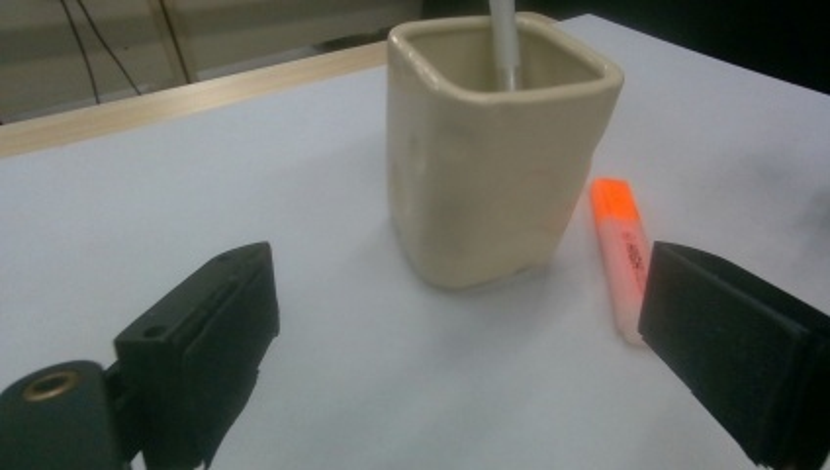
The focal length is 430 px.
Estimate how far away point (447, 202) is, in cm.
17.4
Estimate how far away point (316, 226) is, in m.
0.249
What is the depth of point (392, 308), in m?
0.211
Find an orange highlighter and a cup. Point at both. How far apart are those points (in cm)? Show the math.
Orange highlighter: at (623, 243), depth ≈ 23.3 cm
Cup: at (492, 147), depth ≈ 15.5 cm
Gap in the image plane ≈ 9.4 cm
Depth gap = 23.3 - 15.5 = 7.8 cm
Straight-line distance = √(gap in the image plane² + depth gap²) = √(9.4² + 7.8²) = 12.2 cm
